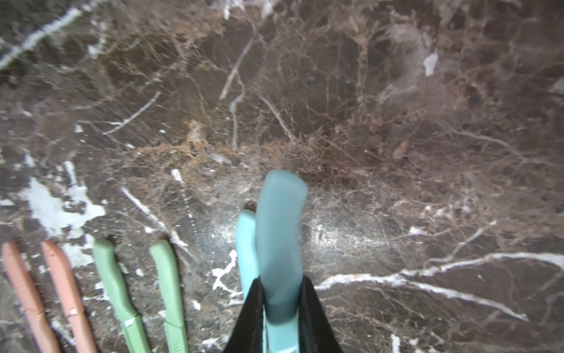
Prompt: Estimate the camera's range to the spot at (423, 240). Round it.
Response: 14 cm

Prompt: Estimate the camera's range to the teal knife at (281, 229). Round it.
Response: 8 cm

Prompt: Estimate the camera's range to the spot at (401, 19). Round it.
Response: 11 cm

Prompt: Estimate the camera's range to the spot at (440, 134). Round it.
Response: 12 cm

